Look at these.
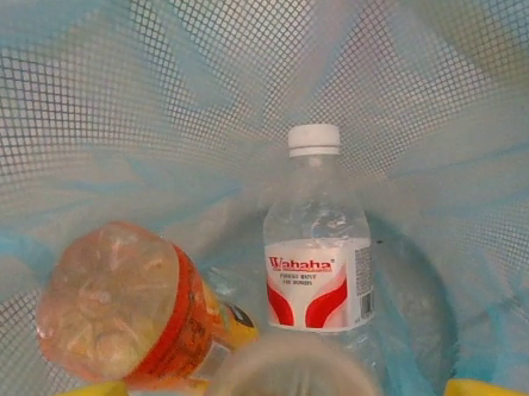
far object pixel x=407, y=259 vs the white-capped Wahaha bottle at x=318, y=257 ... Pixel x=407, y=259.
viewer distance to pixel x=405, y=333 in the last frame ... 34.4 cm.
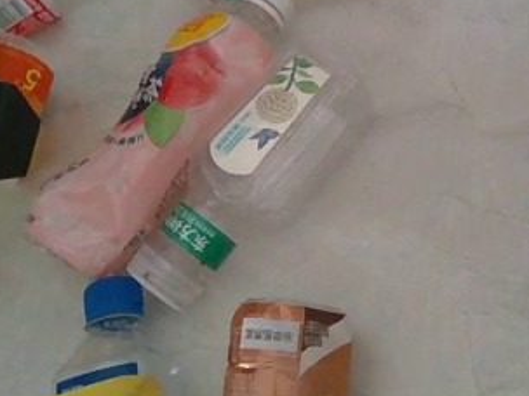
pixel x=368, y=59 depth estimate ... 44.0 cm.
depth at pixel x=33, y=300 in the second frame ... 44.0 cm.
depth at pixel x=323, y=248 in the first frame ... 27.6 cm.
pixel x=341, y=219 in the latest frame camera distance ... 39.9 cm.
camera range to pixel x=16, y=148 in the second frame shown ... 41.8 cm.
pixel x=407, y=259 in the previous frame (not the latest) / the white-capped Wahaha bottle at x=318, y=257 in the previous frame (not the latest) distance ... 11.9 cm.
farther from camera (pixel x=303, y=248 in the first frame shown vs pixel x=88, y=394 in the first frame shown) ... Pixel x=303, y=248 in the first frame shown.
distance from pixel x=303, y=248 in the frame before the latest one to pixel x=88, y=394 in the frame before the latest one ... 20.7 cm.
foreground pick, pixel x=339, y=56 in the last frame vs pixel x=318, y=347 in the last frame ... Pixel x=318, y=347 in the last frame.
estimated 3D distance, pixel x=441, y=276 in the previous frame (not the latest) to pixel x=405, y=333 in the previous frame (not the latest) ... 5.1 cm.
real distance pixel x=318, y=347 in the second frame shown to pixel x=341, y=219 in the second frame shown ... 10.0 cm.
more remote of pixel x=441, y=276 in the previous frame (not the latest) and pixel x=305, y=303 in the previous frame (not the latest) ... Pixel x=441, y=276 in the previous frame (not the latest).
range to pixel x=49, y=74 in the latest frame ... 44.9 cm.
